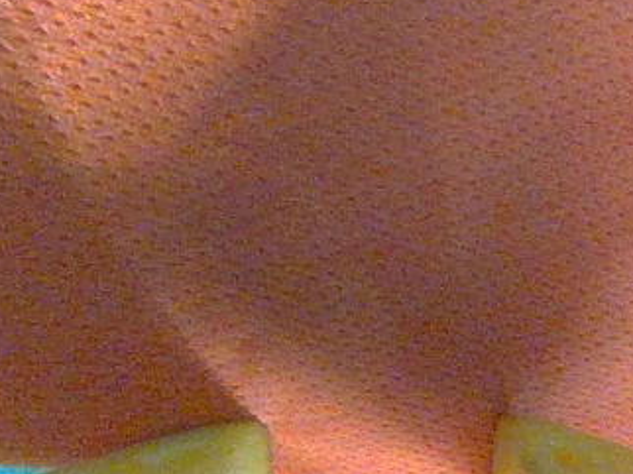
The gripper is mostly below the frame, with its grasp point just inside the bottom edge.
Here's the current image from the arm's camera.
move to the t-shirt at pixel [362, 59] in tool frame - left: 0 inches, up: 2 inches and forward: 0 inches
